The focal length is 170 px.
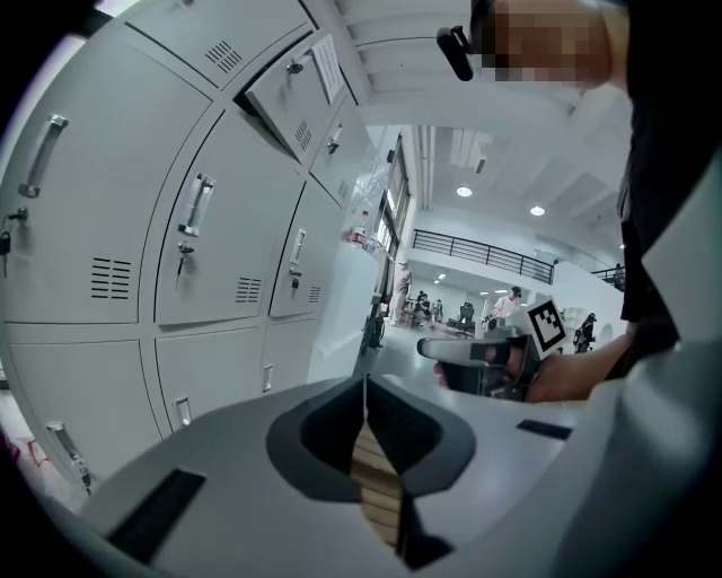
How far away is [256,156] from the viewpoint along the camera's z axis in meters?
0.289

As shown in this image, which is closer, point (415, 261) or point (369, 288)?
point (369, 288)

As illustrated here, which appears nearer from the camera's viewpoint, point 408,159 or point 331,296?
point 331,296

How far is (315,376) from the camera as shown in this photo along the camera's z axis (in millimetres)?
744

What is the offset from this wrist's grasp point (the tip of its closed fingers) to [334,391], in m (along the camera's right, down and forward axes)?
(-0.023, 0.001, -0.027)

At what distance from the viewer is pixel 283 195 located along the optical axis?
40.4cm

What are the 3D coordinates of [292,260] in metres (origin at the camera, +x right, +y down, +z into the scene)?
(-0.206, -0.088, 0.485)

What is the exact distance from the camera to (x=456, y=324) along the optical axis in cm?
477.3

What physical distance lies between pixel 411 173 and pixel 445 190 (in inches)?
59.46

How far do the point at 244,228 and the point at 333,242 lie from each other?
39.8 cm

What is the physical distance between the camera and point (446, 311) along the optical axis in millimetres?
5267

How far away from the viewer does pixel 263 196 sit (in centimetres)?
34.8

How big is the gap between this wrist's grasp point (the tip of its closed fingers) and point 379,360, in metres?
2.187

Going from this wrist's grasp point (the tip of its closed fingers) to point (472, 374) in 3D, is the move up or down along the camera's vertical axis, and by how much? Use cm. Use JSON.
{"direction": "down", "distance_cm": 5.4}

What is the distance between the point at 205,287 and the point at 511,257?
24.867ft

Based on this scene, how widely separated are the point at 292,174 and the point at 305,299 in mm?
412

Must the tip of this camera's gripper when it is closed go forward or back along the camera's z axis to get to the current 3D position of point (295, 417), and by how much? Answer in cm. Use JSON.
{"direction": "back", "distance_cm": 5.2}

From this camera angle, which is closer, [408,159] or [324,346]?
[324,346]

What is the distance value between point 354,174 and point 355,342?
0.953 metres

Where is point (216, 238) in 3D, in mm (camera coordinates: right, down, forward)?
(-290, -102, 272)

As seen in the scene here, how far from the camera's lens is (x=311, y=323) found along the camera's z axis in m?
0.704

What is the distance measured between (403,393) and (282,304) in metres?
0.487

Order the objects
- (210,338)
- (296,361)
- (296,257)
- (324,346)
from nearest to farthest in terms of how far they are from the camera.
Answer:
(210,338) → (296,257) → (296,361) → (324,346)

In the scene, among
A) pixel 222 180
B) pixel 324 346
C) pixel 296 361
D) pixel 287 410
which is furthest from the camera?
pixel 324 346

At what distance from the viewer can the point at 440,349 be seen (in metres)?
0.186

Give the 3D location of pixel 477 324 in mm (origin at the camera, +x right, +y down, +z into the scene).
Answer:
(1625, 491, 2089)

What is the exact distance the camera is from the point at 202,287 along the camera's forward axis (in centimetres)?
26.6
